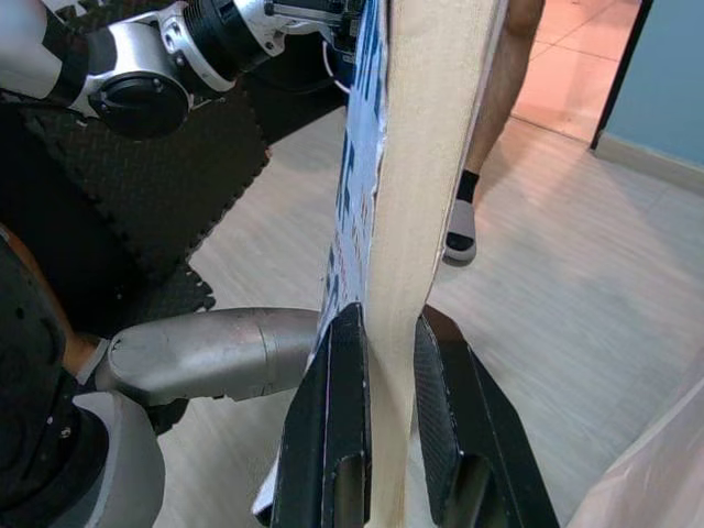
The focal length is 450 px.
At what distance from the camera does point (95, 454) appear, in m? 0.296m
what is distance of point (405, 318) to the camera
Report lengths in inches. 3.8in
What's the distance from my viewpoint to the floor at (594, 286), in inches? 39.6in
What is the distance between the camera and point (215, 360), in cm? 43.7cm
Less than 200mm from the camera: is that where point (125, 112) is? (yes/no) No
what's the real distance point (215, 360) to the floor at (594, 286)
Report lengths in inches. 34.9in
